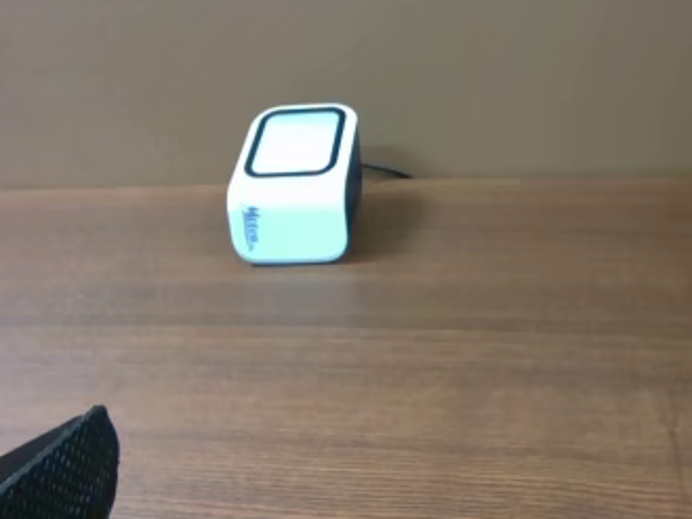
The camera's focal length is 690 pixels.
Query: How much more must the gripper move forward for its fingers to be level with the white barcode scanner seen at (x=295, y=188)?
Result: About 38.3 centimetres along the axis.
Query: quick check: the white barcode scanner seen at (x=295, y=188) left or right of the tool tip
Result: Left, that's it.
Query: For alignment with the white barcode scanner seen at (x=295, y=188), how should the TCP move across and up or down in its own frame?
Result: Move 11.2 centimetres to the left and 12.8 centimetres down.
